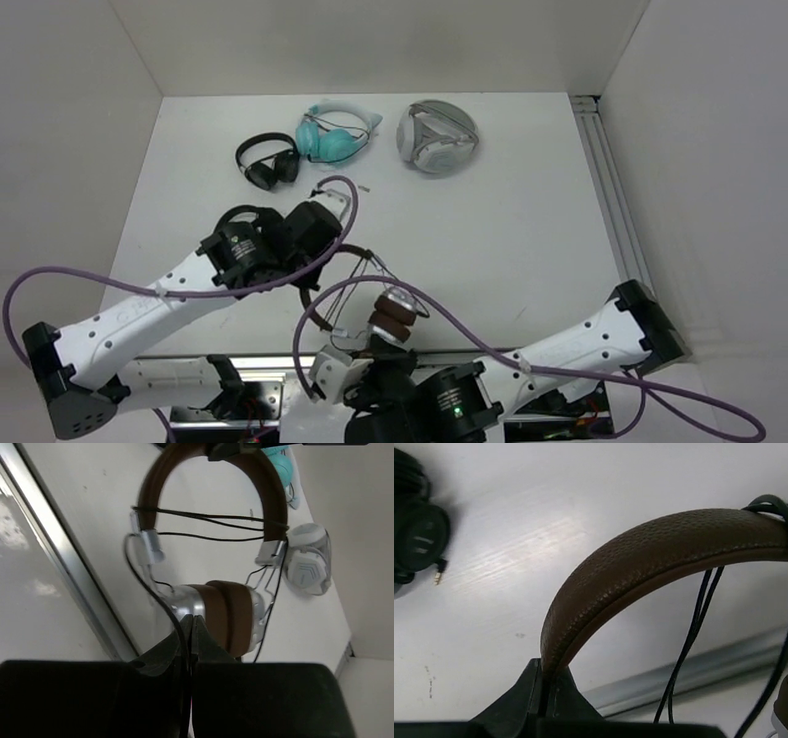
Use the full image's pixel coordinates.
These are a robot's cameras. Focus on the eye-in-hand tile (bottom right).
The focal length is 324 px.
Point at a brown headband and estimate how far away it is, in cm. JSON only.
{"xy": [654, 542], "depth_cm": 9.7}
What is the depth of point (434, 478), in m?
0.308
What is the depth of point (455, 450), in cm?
30.0
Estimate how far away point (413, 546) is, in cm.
28.3
